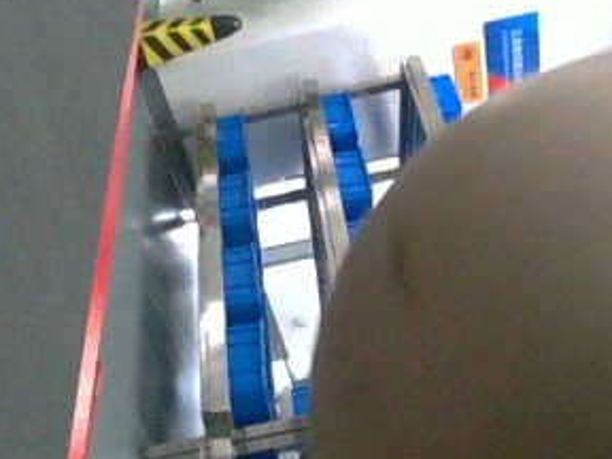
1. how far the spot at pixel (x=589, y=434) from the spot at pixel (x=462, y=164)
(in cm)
2.6 cm
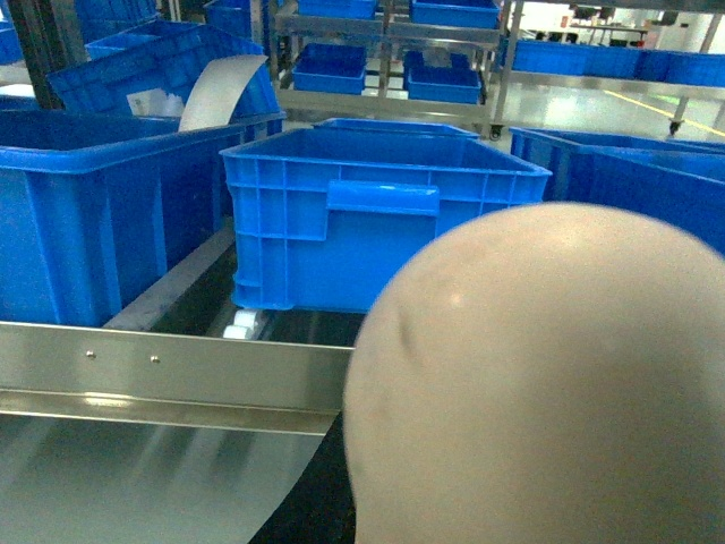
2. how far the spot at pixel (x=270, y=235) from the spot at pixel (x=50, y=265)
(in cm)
18.3 cm
